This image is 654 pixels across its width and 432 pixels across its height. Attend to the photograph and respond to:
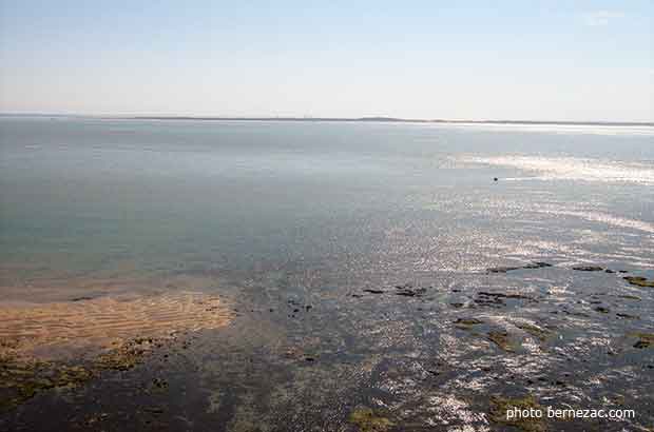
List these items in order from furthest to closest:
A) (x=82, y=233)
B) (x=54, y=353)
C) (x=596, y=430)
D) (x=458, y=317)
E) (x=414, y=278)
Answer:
(x=82, y=233), (x=414, y=278), (x=458, y=317), (x=54, y=353), (x=596, y=430)

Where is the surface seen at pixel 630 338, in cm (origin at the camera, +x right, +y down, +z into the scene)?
(1469, 595, 2500)

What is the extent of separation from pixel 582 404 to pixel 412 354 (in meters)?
6.98

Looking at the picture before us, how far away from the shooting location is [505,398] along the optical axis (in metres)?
19.5

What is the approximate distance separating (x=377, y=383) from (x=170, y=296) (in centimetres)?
1444

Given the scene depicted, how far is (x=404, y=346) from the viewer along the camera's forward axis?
24141 millimetres

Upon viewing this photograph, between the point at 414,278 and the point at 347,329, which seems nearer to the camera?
the point at 347,329

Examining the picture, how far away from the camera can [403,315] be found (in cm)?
2773

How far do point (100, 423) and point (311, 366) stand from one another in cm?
843

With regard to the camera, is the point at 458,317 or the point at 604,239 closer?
the point at 458,317

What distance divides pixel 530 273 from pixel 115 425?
91.6 ft

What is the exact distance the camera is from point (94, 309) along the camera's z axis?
27.2 meters

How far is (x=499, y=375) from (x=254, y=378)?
10033 millimetres

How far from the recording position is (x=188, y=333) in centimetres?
2497

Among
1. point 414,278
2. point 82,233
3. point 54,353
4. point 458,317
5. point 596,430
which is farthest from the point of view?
point 82,233

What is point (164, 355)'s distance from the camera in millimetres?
22484

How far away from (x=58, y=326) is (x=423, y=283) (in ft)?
68.1

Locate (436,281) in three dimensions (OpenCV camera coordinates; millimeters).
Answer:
(7074, 4272, 33438)

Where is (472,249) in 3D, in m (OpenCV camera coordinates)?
(11.76, 2.69, 41.84)

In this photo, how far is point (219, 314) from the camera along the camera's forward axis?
90.2 ft

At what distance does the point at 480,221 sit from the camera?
53.5m

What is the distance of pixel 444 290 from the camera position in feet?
104
